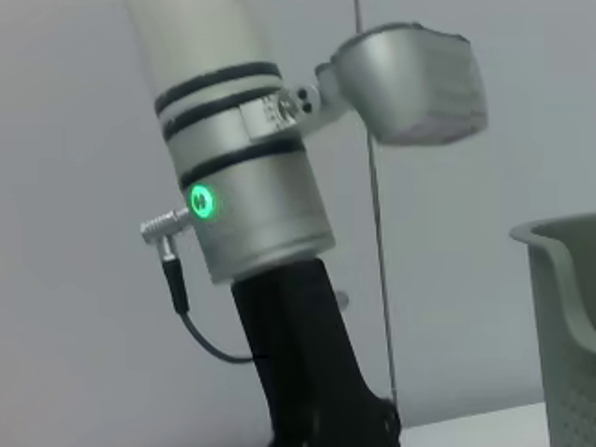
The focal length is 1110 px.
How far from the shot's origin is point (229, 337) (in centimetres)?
87.1

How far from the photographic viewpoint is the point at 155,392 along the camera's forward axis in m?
0.865

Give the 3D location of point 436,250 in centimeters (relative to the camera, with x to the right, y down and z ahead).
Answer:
(11.2, 2.2, 89.7)

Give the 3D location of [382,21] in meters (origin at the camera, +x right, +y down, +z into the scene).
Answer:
(0.065, -0.156, 0.856)

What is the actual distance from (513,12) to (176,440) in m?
0.427

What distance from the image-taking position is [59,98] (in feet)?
2.678

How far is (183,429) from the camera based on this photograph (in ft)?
2.867

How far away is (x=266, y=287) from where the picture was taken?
1.596ft

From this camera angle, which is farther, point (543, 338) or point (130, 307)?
point (130, 307)

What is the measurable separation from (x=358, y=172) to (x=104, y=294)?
8.45 inches

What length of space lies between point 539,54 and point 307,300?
474 mm

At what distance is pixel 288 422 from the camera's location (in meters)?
0.489

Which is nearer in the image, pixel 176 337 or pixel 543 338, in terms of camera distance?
pixel 543 338

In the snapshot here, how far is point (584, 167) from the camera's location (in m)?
0.912

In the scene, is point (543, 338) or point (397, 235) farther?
point (397, 235)

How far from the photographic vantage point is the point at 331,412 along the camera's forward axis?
1.594 feet

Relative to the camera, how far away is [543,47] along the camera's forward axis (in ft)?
2.910

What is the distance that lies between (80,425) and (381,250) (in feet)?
0.872

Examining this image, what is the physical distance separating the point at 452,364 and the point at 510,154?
0.179m

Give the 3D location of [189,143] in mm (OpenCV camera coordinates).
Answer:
(-48, -35, 495)
